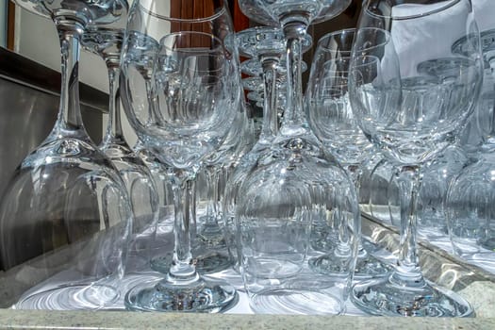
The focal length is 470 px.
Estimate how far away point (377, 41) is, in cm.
32.8
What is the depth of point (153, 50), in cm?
29.3
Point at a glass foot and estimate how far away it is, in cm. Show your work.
Location: (408, 300)
Endpoints: (351, 293), (471, 307)
Apparent span = √((471 - 351)² + (307 - 293)²) = 121 px
Actual span ≈ 7.2 cm
Distance = focal length × actual span / apparent span = 470 × 7.2 / 121 = 28.0 cm
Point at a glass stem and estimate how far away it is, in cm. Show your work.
Location: (408, 228)
Endpoints: (407, 286), (408, 166)
Apparent span = √((408 - 407)² + (286 - 166)²) = 120 px
Actual span ≈ 7.6 cm
Distance = focal length × actual span / apparent span = 470 × 7.6 / 120 = 29.8 cm
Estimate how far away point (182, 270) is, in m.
0.303
